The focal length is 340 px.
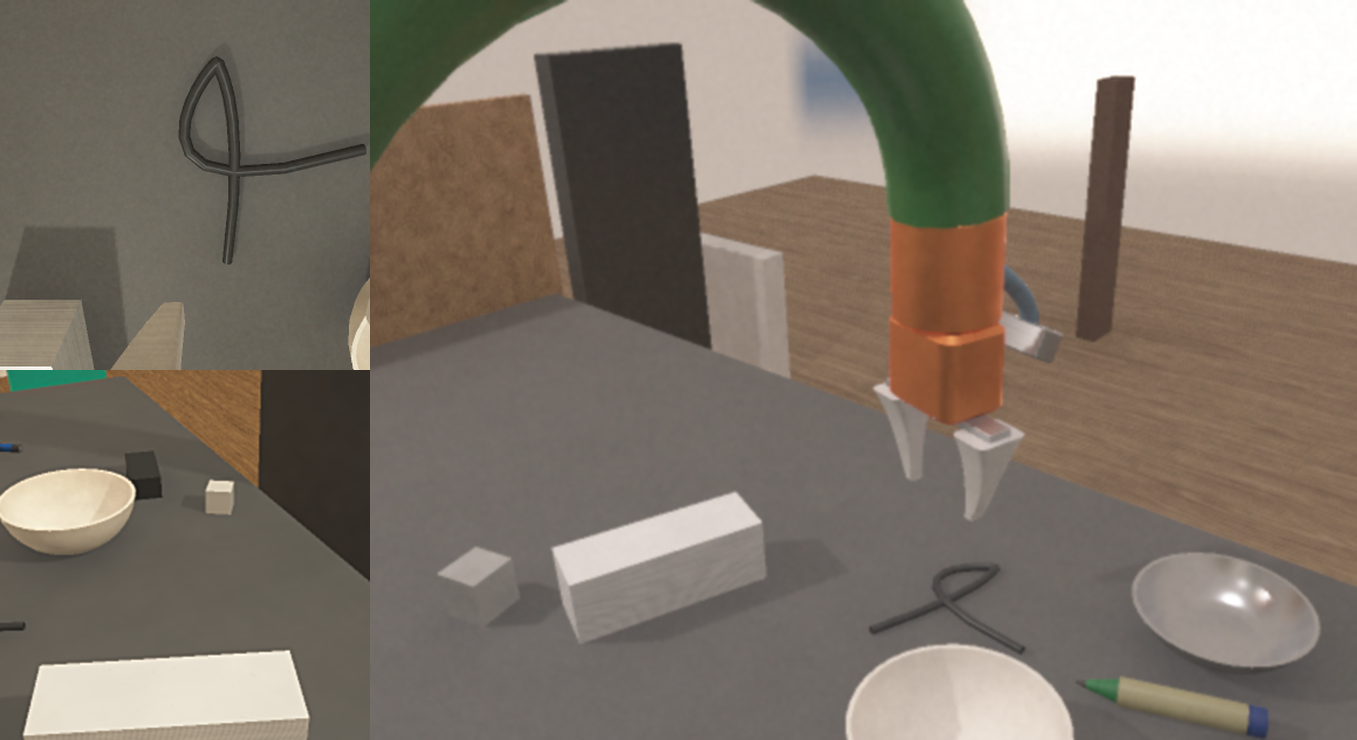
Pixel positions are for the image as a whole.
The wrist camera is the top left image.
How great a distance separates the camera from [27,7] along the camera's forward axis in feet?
0.553

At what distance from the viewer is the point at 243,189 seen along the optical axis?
0.663 feet

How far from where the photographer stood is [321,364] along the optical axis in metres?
0.266

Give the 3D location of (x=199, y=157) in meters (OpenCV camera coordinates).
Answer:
(0.009, -0.015, 0.189)

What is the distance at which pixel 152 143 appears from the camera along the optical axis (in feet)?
0.634

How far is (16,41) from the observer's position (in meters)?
0.175

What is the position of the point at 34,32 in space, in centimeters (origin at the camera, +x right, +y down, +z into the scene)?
(-7.2, -7.4, 17.3)

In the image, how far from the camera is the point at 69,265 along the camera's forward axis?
0.765 ft

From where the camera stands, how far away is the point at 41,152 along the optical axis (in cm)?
20.0

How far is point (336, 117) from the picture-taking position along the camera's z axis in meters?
0.181

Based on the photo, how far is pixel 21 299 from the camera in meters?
0.248
